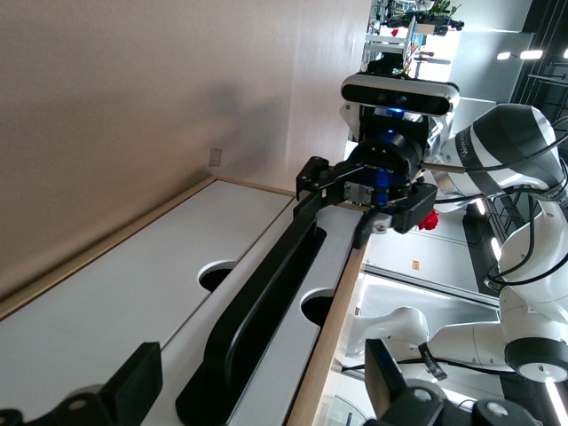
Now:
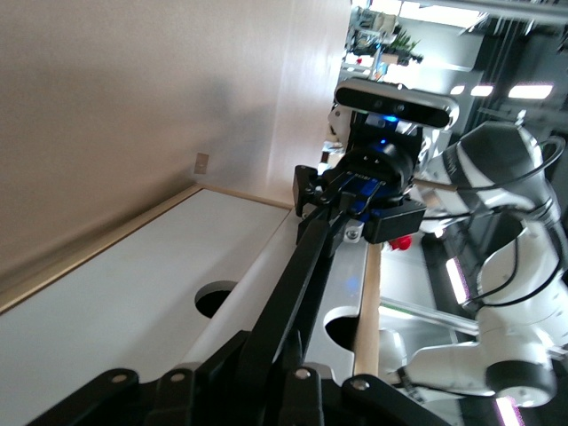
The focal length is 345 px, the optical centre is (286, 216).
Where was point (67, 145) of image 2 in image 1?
[93, 154]
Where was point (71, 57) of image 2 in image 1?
[90, 84]
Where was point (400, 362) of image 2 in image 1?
[425, 338]
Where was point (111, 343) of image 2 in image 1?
[130, 311]
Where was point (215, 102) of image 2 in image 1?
[224, 101]
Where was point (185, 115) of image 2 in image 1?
[196, 117]
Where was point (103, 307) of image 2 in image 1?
[126, 284]
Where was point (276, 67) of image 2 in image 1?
[287, 58]
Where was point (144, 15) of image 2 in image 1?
[150, 37]
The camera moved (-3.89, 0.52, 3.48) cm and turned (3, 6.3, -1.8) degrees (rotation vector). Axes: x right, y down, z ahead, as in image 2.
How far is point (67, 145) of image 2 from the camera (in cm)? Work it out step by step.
Same point in image 1: (93, 154)
Lens distortion: small
Without the rotation = (93, 154) rotated by (-3, -6.3, 1.8) degrees = (44, 162)
Disparity in x = 44 - 67 = -23 px
Pixels from centre = 44 - 286 = -242 px
Depth = (focal length * move right - pixels from centre * move ahead) / disparity = (345 * (-3.89) - (-242) * 3.48) / (-23) = (-1342.05 - (-842.16)) / (-23) = -499.89 / (-23) = 21.7 cm
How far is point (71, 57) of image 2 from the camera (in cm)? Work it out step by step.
Same point in image 1: (90, 84)
Lens distortion: small
Without the rotation = (90, 84) rotated by (-3, -6.3, 1.8) degrees = (45, 89)
Disparity in y = 89 - 57 = 32 px
Pixels from centre = 89 - 216 = -127 px
Depth = (focal length * move down - pixels from centre * move ahead) / disparity = (345 * 0.52 - (-127) * 3.48) / 32 = (179.4 - (-441.96)) / 32 = 621.36 / 32 = 19.4 cm
